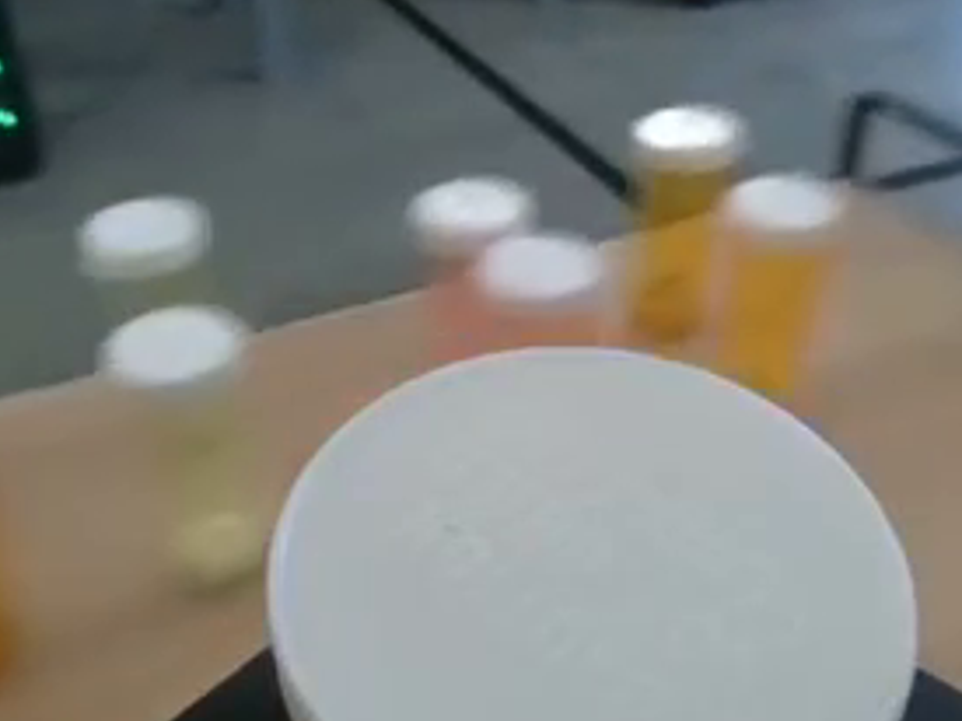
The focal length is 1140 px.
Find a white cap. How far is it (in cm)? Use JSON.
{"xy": [589, 670], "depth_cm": 7.3}
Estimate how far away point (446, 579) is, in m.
0.08
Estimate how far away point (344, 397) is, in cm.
31.7
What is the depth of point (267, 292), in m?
2.15
